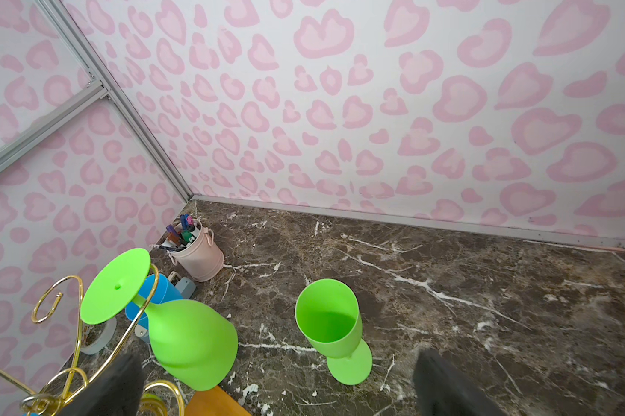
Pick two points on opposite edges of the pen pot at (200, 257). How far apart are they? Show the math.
True size ~ 9.2 cm
Edges: (185, 270), (213, 239)
Size in pixels = sqrt((213 - 185)**2 + (270 - 239)**2) = 42 px
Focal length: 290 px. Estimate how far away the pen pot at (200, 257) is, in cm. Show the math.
Distance from the camera = focal length * true size / size in pixels = 290 * 9.2 / 42 = 63.5 cm
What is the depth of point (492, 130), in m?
0.447
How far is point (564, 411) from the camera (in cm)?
35.6
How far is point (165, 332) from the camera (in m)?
0.306
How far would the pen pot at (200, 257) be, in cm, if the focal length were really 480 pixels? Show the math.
Distance from the camera = focal length * true size / size in pixels = 480 * 9.2 / 42 = 105.1 cm
